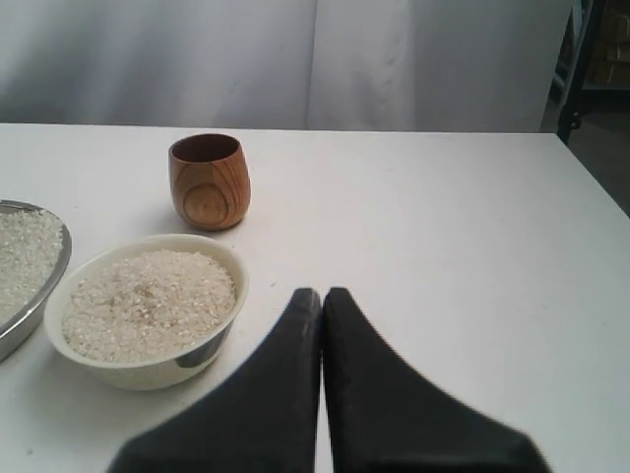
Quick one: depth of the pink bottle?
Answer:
No pink bottle in view, so I can't say.
